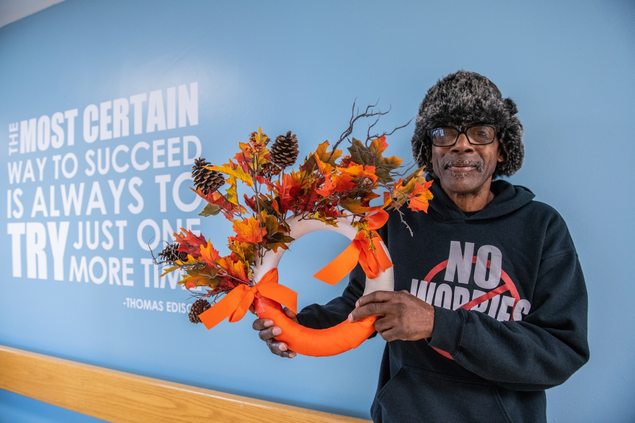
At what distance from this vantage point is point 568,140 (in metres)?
0.95

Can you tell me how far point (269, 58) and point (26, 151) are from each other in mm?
1425

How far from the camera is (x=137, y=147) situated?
4.93 feet

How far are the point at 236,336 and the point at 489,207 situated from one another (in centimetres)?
95

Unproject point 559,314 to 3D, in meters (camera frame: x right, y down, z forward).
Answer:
(0.47, 0.20, 0.71)

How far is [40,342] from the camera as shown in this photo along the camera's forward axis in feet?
5.91

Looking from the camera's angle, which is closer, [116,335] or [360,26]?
[360,26]

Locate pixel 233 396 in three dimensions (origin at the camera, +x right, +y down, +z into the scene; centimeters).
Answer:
(-29, 63, 125)

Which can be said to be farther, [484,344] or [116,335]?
[116,335]

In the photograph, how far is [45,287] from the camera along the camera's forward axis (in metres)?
1.77

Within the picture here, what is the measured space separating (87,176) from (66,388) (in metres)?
0.92

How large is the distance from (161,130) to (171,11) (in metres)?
0.47

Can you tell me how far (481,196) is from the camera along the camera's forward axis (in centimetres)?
89

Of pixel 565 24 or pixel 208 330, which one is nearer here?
pixel 565 24

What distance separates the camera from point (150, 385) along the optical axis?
1.38 meters

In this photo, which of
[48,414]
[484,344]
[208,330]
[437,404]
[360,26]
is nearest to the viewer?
[484,344]

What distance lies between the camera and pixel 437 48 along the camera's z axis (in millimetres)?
1051

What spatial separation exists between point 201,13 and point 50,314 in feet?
5.07

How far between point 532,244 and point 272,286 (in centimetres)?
56

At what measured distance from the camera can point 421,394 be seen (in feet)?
2.71

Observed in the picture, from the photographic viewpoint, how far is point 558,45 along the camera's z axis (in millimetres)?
945

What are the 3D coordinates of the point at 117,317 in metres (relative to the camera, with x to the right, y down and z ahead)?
(-0.85, 0.45, 1.56)

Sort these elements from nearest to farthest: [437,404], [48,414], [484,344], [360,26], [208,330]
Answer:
[484,344] → [437,404] → [360,26] → [208,330] → [48,414]
